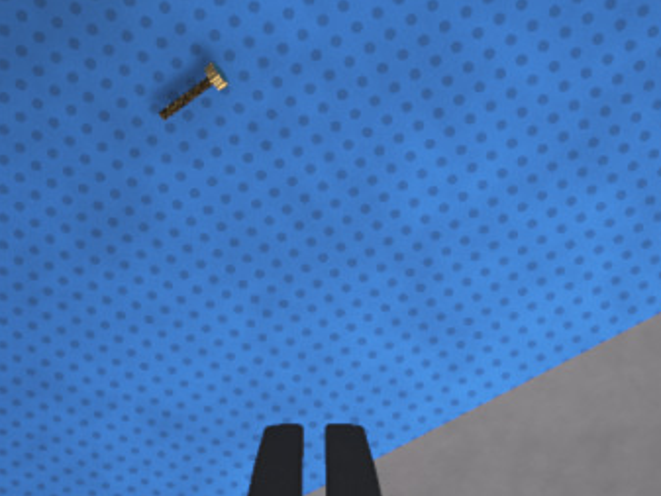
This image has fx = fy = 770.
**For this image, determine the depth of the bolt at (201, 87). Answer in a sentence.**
The camera is 33.8 cm from the bolt at (201, 87).

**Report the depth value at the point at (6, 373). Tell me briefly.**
Depth: 40.9 cm.

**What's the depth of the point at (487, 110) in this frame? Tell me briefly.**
Approximately 35.4 cm.

